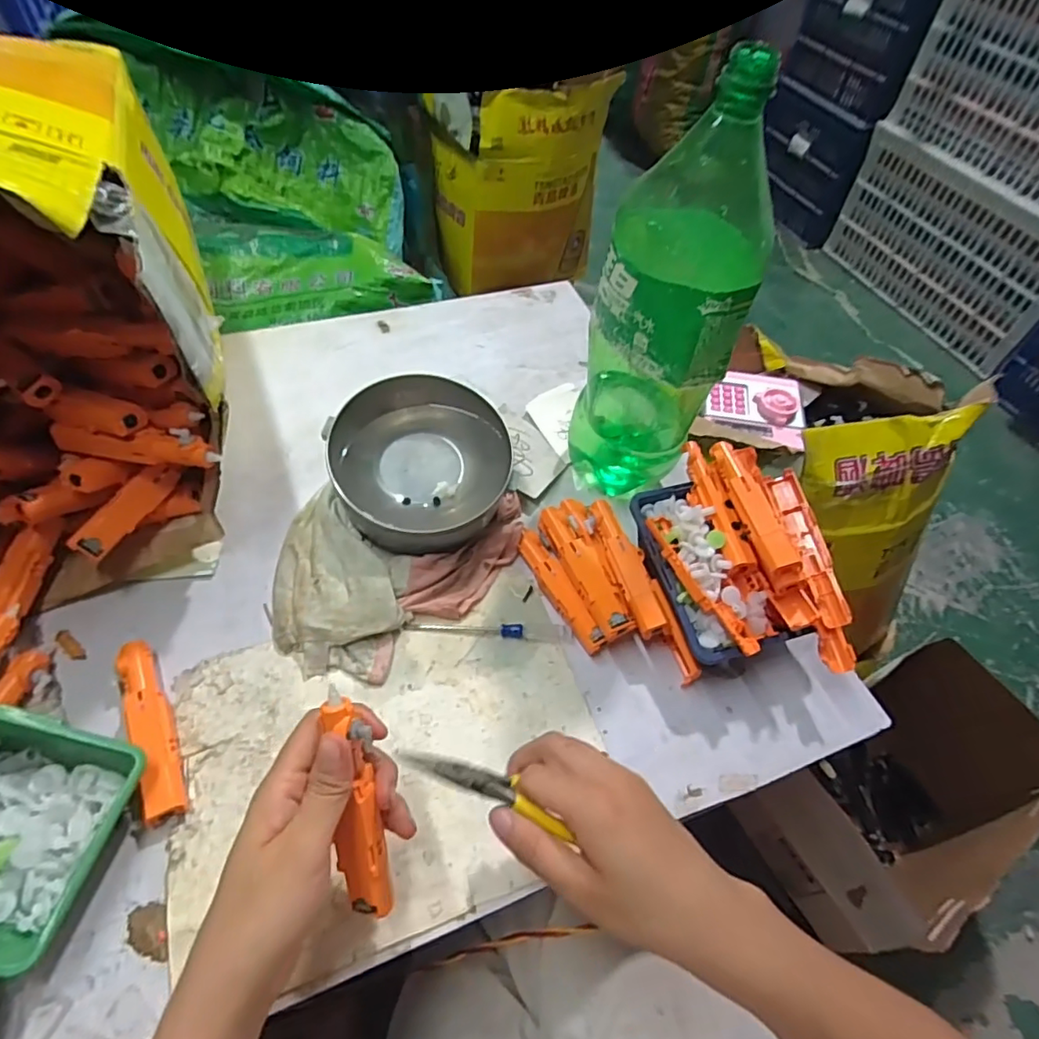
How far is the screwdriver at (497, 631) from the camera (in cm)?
44.8
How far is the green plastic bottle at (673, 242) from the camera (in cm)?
44.0
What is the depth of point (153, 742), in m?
0.366
